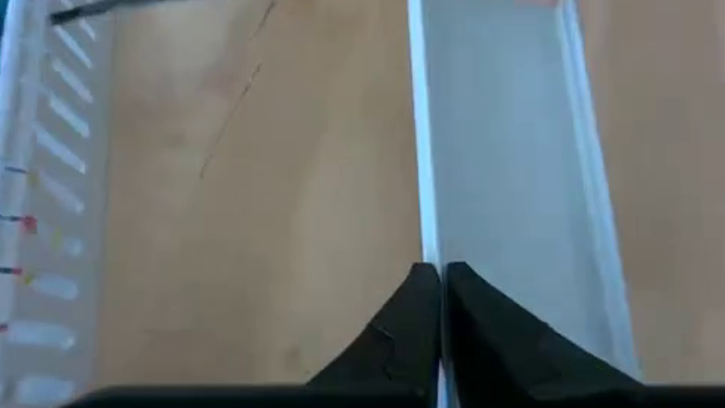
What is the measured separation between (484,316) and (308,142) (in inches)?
5.05

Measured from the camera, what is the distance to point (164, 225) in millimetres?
188

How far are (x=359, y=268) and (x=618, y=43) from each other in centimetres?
14.4

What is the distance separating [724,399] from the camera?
3.3 cm

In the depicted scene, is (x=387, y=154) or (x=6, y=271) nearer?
(x=6, y=271)

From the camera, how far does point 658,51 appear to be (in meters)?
0.19

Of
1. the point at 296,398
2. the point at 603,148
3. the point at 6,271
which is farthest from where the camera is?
the point at 603,148

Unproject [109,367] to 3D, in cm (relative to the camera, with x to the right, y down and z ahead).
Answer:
(-8.7, 5.6, 17.2)

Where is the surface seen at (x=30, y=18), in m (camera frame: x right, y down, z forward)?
(-0.107, -0.060, 0.163)

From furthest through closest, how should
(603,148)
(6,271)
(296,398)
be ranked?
(603,148) → (6,271) → (296,398)

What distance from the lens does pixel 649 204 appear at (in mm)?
170

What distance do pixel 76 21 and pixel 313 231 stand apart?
12.0 centimetres

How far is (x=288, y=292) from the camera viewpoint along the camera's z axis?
0.17 m

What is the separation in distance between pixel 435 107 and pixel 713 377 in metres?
0.13

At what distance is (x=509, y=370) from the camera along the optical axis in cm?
6.1

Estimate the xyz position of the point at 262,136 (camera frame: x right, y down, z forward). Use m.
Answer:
(-0.039, -0.027, 0.193)

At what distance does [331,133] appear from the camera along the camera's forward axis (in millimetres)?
192

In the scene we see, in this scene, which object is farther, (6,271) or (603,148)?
(603,148)

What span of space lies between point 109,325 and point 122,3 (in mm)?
141

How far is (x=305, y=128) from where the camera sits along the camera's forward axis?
0.19m

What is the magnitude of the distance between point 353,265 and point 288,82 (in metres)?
0.08

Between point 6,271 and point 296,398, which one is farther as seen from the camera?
point 6,271

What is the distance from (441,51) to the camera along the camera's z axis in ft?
0.41
